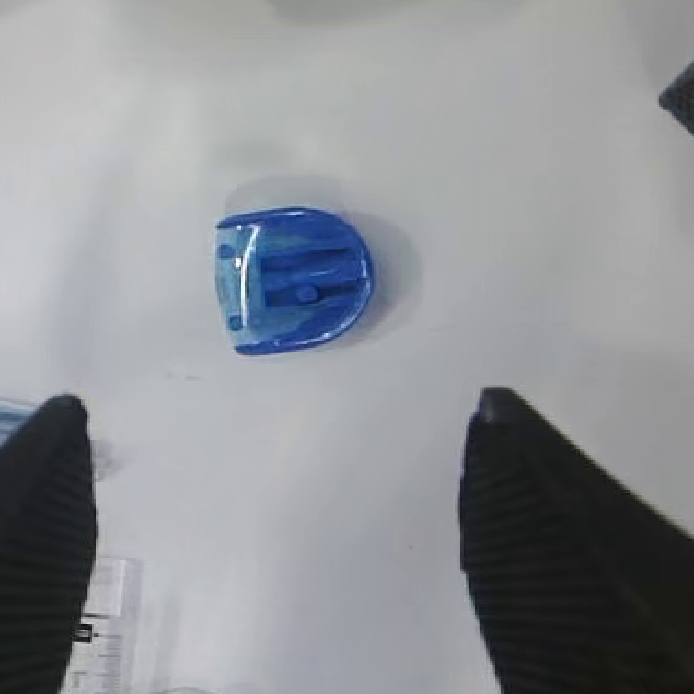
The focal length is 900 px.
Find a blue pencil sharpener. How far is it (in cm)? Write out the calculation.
Pixel: (295, 271)
Opposite edges: (217, 289), (372, 267)
Size in pixels = √((372 - 217)² + (289 - 267)²) = 157 px
Real size ≈ 4.0 cm
Distance = focal length × real size / size in pixels = 900 × 4.0 / 157 = 22.9 cm
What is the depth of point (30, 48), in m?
0.253
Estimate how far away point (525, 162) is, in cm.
24.1
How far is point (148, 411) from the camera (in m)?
0.245
